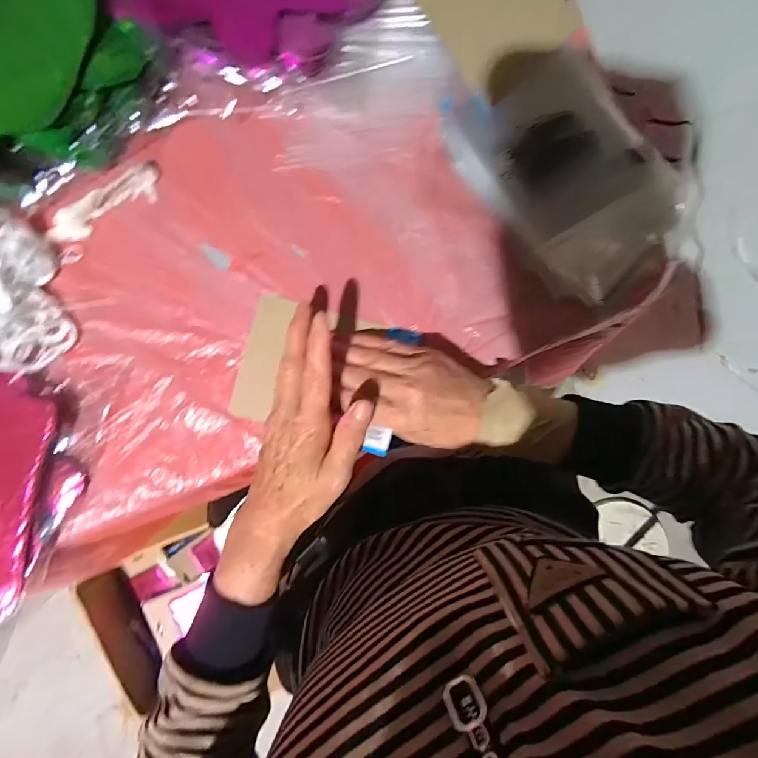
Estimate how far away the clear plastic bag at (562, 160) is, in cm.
35.7
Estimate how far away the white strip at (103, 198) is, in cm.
34.3
